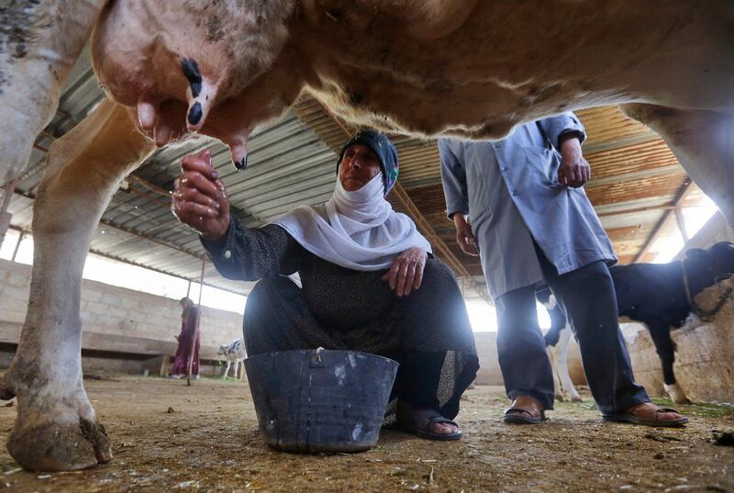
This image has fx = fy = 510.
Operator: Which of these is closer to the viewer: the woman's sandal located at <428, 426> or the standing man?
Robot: The woman's sandal.
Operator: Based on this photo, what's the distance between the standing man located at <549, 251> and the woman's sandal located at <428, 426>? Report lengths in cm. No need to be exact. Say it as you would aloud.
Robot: Eighty-nine centimetres.
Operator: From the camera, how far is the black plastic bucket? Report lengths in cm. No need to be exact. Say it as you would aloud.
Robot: One hundred twenty-nine centimetres.
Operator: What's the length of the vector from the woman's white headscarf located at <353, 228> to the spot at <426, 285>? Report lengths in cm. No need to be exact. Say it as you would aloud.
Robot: Thirty-five centimetres.
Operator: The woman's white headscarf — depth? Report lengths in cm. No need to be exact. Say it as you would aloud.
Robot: One hundred eighty-nine centimetres.
